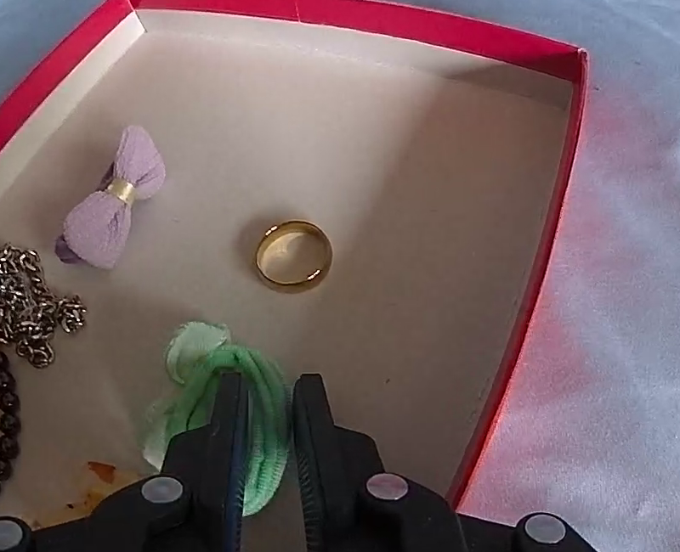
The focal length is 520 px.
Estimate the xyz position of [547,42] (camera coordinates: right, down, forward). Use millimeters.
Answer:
(73, -76, 154)

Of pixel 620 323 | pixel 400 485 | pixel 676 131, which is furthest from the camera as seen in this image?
pixel 676 131

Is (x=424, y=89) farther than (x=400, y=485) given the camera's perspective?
Yes

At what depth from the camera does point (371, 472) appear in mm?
88

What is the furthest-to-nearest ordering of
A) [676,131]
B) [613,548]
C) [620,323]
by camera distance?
[676,131], [620,323], [613,548]

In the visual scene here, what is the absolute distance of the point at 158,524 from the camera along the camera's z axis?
0.227 ft

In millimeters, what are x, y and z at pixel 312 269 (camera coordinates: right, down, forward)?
(-8, -2, 153)

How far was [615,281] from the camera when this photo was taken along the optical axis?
0.139m

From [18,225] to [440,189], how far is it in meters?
0.161

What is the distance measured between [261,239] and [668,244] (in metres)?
0.129

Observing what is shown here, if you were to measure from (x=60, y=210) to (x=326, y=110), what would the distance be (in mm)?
109

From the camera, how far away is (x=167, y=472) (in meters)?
0.085

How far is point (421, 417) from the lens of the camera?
5.01 inches

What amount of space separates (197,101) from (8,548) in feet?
0.587

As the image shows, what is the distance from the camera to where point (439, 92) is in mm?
179

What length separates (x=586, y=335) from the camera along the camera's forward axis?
0.437 feet

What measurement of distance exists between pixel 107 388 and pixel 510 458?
114 millimetres

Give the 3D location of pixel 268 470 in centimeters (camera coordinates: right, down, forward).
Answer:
(-1.6, 4.6, 11.5)

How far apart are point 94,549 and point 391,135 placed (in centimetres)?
15.2

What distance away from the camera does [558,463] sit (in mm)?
117

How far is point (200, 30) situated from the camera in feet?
0.704

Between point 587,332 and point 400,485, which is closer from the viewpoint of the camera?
point 400,485

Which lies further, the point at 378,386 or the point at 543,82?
the point at 543,82
